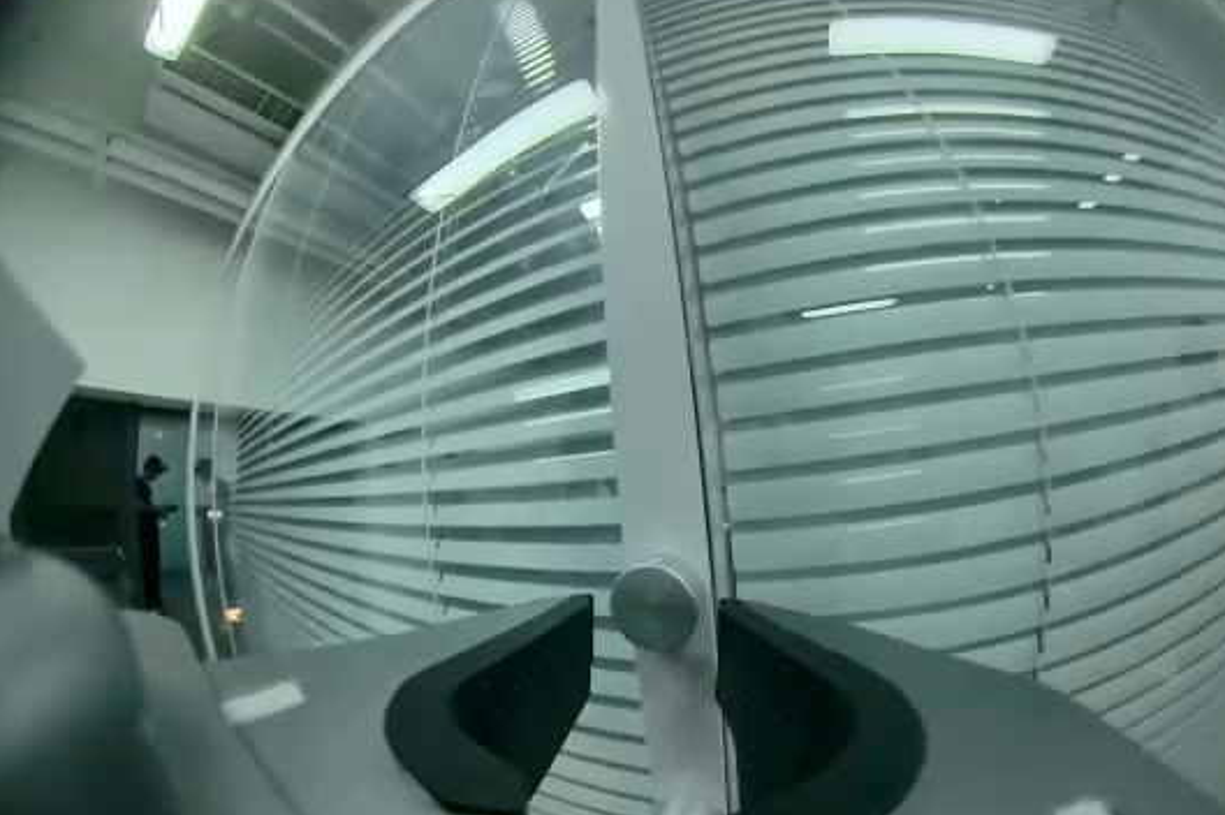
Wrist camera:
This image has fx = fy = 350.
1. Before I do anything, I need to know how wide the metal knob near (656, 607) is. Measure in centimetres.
3.0
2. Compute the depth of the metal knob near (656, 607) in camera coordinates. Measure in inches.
4.1
